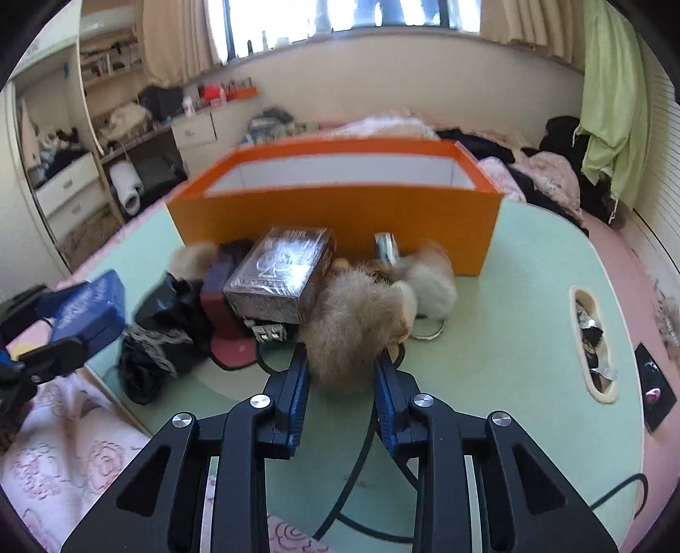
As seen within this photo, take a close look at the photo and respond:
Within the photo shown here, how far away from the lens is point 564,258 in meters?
0.197

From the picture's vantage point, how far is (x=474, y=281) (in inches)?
7.42

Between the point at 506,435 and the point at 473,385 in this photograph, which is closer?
the point at 506,435

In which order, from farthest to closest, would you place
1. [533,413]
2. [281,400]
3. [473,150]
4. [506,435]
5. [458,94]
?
[458,94] > [473,150] > [533,413] > [281,400] > [506,435]

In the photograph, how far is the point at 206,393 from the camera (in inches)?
5.68

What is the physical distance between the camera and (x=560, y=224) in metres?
0.238

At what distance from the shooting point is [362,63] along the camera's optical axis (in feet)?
3.074

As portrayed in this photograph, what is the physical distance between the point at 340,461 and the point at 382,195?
0.152 m

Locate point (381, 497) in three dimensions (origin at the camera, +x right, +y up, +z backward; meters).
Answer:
(0.019, -0.104, -0.096)

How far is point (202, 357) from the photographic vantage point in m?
0.159

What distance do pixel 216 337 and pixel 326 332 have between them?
99 mm

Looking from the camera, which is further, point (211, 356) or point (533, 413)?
point (211, 356)

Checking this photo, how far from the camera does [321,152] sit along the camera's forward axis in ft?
0.840

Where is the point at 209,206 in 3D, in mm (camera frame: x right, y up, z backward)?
(-101, 60, -173)

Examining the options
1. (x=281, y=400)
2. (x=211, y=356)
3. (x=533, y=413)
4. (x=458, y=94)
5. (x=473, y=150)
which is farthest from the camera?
(x=458, y=94)

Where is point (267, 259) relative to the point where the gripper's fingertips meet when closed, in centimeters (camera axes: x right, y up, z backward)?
(-4.3, 5.1, -1.0)

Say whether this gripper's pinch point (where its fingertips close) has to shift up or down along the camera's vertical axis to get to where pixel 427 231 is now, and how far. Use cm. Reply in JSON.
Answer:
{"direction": "up", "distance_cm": 7.3}

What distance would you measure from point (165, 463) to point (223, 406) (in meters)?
0.096

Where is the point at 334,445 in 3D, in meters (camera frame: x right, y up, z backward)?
(-0.005, -0.084, -0.120)

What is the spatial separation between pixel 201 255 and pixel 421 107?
1328 mm

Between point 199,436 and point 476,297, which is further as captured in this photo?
point 476,297

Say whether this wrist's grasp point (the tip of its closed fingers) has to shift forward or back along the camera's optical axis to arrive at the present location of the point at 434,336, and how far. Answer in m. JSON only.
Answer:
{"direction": "forward", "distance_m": 0.030}

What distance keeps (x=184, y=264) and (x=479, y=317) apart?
0.208 metres

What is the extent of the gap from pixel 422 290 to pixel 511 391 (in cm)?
8.6

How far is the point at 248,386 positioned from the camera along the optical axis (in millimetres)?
147

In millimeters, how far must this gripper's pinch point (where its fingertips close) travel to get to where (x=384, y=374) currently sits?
41

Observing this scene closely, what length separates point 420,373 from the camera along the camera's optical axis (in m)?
0.144
